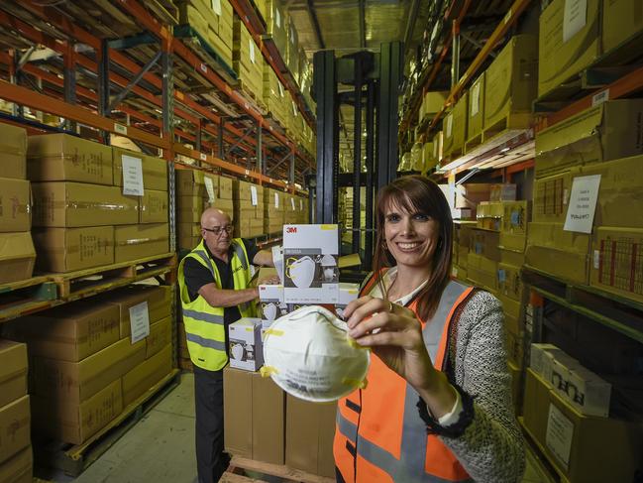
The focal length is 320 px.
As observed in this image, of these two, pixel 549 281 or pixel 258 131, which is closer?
pixel 549 281

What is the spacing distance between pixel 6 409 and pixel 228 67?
3.90 meters

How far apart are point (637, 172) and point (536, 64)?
1.64 metres

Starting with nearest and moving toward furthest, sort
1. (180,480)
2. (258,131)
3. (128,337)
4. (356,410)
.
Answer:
(356,410) → (180,480) → (128,337) → (258,131)

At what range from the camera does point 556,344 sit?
306cm

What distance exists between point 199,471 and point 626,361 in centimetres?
339

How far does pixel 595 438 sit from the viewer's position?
2004 millimetres

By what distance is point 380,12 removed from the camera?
7.04 meters

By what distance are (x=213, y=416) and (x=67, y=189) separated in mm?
1986

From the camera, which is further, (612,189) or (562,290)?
(562,290)

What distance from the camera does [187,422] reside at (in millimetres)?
3107

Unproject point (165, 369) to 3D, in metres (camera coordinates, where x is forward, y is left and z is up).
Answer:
(3.61, 1.77, -1.45)

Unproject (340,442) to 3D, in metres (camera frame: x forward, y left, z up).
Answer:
(1.24, -0.07, -0.78)

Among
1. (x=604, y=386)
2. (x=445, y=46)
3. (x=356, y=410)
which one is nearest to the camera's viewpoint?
(x=356, y=410)

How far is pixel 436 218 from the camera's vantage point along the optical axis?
112cm

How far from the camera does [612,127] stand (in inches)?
66.9

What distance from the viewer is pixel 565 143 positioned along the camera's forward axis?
2.03 meters

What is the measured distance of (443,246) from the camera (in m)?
1.15

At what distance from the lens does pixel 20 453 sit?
6.95 ft

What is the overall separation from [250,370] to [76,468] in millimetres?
1637

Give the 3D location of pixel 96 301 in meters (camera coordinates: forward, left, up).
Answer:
(2.96, 2.10, -0.56)

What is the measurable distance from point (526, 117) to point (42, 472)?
486 cm
